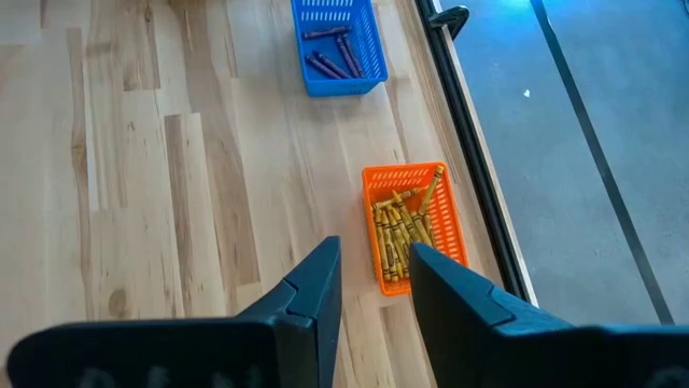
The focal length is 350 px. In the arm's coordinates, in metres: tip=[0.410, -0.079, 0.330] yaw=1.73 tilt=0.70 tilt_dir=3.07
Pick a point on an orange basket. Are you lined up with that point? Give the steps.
Orange basket: at (415, 224)
Going straight down, the gripper lands at: (304, 296)
Gap right in the image ~ 0.141 m
Gap up in the image ~ 0.093 m
Image right, in the arm's axes = (cos(yaw), sin(yaw)) = (cos(1.73), sin(1.73)) = (-0.159, 0.987)
Image up, in the arm's axes = (-sin(yaw), cos(yaw)) = (-0.987, -0.159)
Move = gap right * image right + gap up * image up = 0.141 * (-0.159, 0.987) + 0.093 * (-0.987, -0.159) = (-0.114, 0.124) m
New position = tip + move = (0.410, -0.079) + (-0.114, 0.124) = (0.296, 0.045) m
Length of the move = sqrt((-0.114)**2 + 0.124**2) = 0.168 m
Lined up (within 0.02 m)? 0.168 >= 0.02, so no
